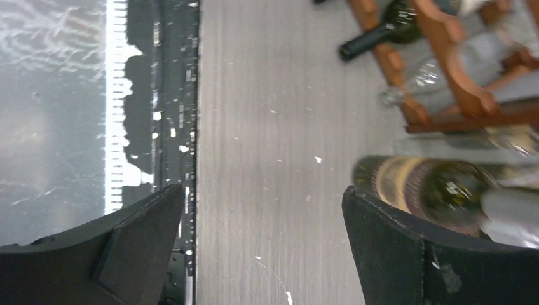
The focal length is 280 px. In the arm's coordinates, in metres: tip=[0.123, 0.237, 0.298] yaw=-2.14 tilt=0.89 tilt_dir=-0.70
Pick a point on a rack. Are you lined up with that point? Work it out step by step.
Rack: pixel (476, 114)
Where the gripper would land if lowered straight down: (234, 168)
Offset right in the picture ~ 0.281 m
Offset up in the picture ~ 0.069 m
Picture right, in the arm's axes = (cos(yaw), sin(yaw)) = (cos(-2.14), sin(-2.14)) = (-0.539, -0.842)
Picture up, in the arm's axes = (-sin(yaw), cos(yaw)) = (0.842, -0.539)
Move = offset right * picture right + offset up * picture up = 0.281 * (-0.539, -0.842) + 0.069 * (0.842, -0.539) = (-0.093, -0.274) m
Goal = tip + move = (0.123, 0.237) + (-0.093, -0.274) = (0.030, -0.037) m
Distance to move = sqrt((-0.093)**2 + (-0.274)**2) = 0.289 m
Lined up (within 0.02 m)? 0.289 >= 0.02, so no
